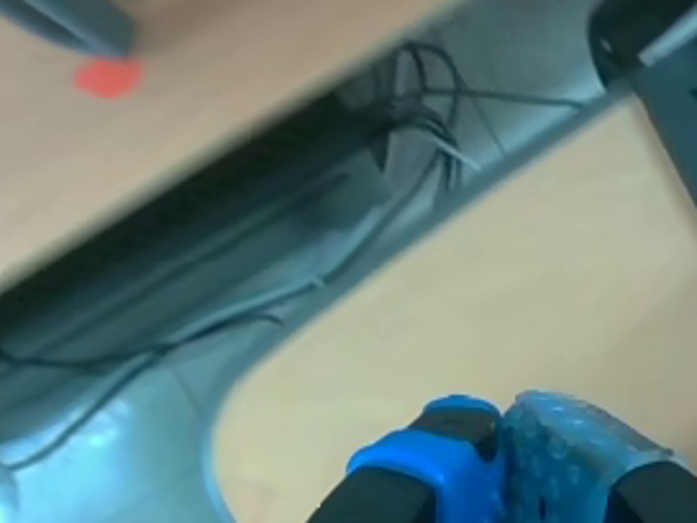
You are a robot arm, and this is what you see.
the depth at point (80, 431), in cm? about 122.1 centimetres
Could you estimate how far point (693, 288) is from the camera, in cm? about 41.5 centimetres
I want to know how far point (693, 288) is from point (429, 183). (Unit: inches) about 28.7 inches
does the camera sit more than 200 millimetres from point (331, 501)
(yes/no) no
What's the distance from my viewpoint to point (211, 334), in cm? about 120.6 centimetres
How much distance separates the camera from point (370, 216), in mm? about 1147 millimetres
